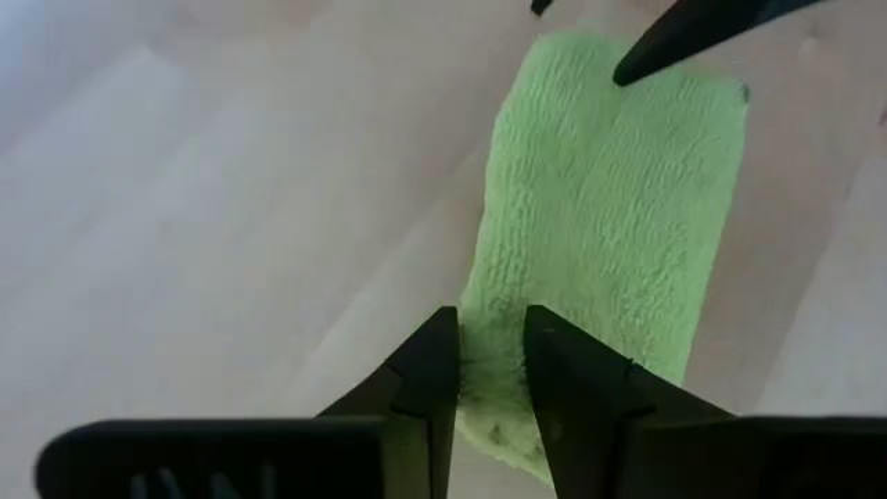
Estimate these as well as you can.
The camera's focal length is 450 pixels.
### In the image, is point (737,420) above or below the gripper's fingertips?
below

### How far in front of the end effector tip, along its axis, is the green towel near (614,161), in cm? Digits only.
5

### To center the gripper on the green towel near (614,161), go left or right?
right

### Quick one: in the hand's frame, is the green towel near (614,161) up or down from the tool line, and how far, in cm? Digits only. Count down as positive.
-3

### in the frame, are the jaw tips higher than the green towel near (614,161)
no

